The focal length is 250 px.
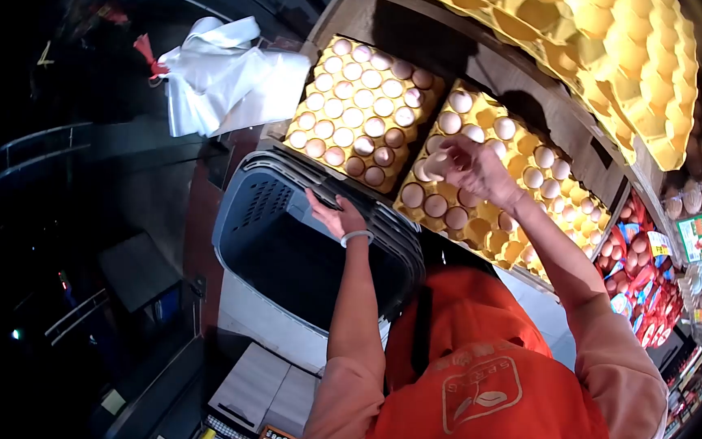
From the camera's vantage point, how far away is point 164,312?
1.862 metres

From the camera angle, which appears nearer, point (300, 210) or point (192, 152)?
point (300, 210)

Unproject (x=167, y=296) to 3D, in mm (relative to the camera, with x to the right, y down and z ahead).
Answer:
(-1772, 734, 1815)

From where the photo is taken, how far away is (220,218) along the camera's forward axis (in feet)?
1.924

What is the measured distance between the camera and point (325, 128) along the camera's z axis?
54.7cm

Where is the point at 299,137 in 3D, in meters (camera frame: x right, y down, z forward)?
(-0.124, -0.191, 0.559)

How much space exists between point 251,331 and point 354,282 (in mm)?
1861

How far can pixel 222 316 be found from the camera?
74.19 inches

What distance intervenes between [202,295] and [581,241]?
247.5 cm

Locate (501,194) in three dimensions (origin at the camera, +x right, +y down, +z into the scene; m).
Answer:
(0.187, -0.030, 0.270)

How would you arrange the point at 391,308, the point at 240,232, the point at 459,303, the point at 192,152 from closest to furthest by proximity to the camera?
the point at 459,303 → the point at 391,308 → the point at 240,232 → the point at 192,152

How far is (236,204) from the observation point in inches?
23.47

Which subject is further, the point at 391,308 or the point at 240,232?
the point at 240,232

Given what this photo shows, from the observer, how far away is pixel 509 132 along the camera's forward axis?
14.52 inches

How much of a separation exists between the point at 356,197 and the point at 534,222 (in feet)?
1.437

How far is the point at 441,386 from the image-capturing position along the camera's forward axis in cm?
21.5

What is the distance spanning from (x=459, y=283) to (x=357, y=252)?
320 mm

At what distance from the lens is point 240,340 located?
207.6 centimetres

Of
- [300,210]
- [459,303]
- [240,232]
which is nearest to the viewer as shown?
[459,303]

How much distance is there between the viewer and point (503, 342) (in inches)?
9.23

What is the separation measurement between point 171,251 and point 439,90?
233.2 cm

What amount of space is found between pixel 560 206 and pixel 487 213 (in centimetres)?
25.8

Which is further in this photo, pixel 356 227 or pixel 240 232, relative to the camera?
pixel 240 232
